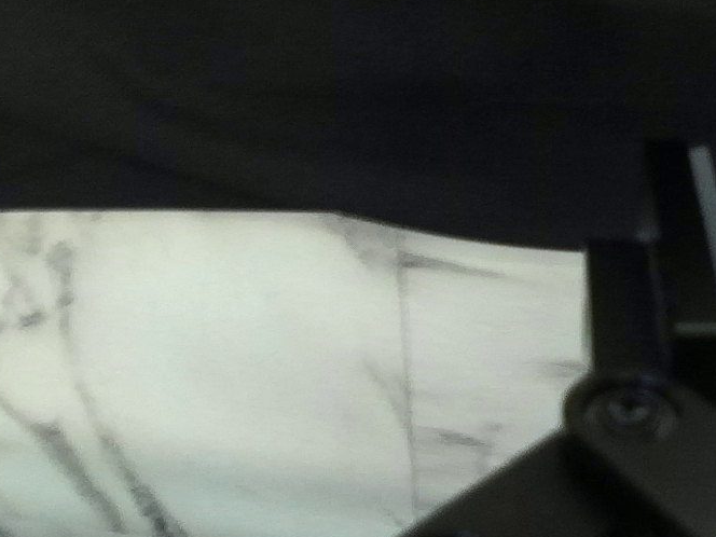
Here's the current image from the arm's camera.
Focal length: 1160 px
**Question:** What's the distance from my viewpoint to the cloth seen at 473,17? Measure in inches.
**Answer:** 10 in.

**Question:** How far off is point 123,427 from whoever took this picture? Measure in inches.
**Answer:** 16 in.

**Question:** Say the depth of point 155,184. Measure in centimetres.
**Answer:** 31 cm.

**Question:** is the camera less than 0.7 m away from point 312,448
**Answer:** Yes.

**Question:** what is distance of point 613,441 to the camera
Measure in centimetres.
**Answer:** 10 cm.

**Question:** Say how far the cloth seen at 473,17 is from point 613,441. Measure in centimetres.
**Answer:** 16 cm.

